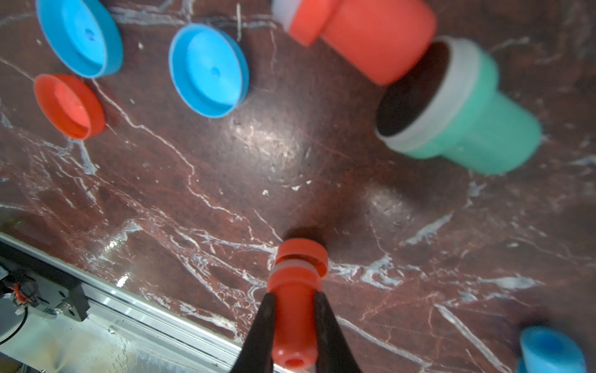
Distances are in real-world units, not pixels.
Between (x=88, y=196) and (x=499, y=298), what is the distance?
0.234 m

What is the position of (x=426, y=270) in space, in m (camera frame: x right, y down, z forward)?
(0.063, 0.039, 0.099)

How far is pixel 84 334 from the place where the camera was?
0.875ft

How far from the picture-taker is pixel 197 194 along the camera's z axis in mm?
110

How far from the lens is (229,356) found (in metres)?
0.204

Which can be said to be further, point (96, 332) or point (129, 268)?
point (96, 332)

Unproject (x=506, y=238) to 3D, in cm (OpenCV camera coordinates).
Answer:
(8.4, 2.0, 8.2)

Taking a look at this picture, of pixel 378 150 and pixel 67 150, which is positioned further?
pixel 67 150

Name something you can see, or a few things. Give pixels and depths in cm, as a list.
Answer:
- red plastic stamp [292,323]: 7.3 cm
- shallow red cap [301,255]: 9.7 cm

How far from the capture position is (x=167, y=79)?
0.273 feet

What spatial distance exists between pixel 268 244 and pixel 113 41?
10.4 centimetres

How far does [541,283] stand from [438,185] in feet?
0.209

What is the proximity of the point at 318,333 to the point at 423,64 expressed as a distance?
7.7 centimetres

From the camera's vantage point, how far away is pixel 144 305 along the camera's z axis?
0.194 metres

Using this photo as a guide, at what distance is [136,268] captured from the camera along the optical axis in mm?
166

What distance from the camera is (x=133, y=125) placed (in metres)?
0.098

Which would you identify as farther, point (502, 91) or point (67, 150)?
point (67, 150)

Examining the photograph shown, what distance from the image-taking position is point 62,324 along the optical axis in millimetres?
270
